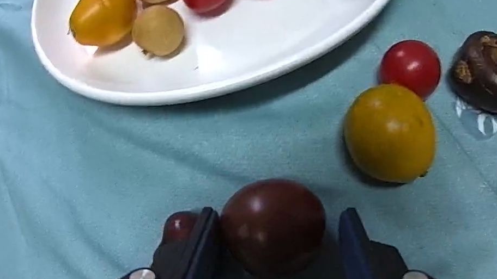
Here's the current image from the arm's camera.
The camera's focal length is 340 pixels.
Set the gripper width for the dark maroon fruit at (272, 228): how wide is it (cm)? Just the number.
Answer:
3.6
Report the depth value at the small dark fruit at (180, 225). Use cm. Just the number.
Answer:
12.5
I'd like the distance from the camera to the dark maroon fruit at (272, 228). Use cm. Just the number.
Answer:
10.7
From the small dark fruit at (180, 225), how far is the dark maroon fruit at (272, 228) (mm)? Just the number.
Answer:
41
